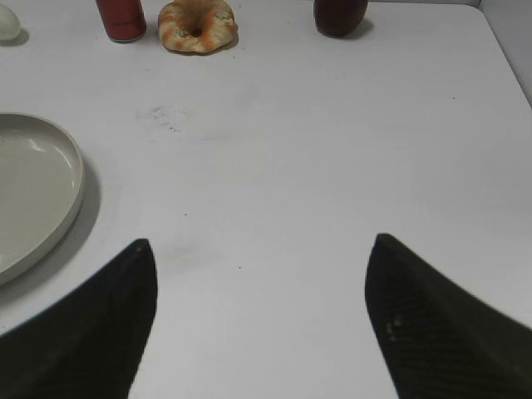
For the fingertips to be even with the can at (120, 17), the arm must advance 40.9 cm.
Laterally, the can at (120, 17) lies away from the gripper tips by 15.5 cm to the left.
In end-effector coordinates, the vertical delta from the gripper's pointing axis to the can at (120, 17) is 5.2 cm up.
